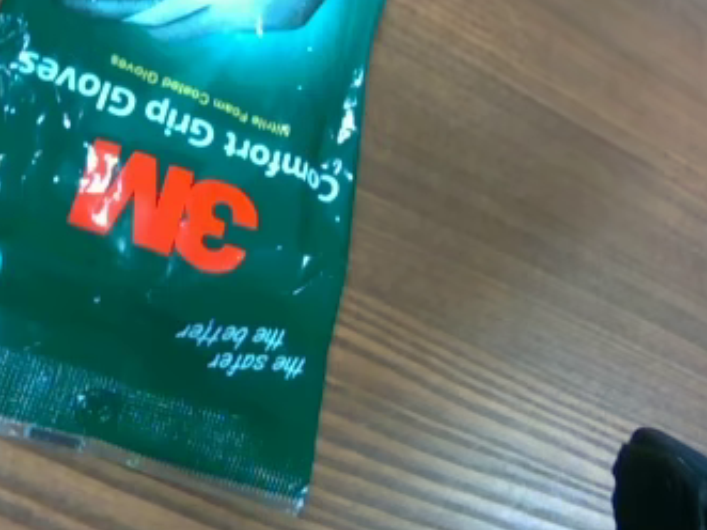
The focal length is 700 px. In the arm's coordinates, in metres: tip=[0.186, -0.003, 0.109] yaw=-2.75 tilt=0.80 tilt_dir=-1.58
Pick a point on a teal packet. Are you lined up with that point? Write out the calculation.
Teal packet: at (110, 281)
Going straight down, the gripper lands at: (98, 441)
Gap right in the image ≈ -0.001 m
Gap up in the image ≈ 0.047 m
Image right, in the arm's axes = (cos(yaw), sin(yaw)) = (cos(-2.75), sin(-2.75)) = (-0.924, -0.382)
Image up, in the arm's axes = (-sin(yaw), cos(yaw)) = (0.382, -0.924)
Move = gap right × image right + gap up × image up = -0.001 × (-0.924, -0.382) + 0.047 × (0.382, -0.924) = (0.019, -0.043) m
New position = tip + move = (0.186, -0.003) + (0.019, -0.043) = (0.205, -0.046) m
Length of the move = √(0.019² + (-0.043)²) = 0.047 m
Lined up (within 0.02 m)? 0.047 ≥ 0.02, so no
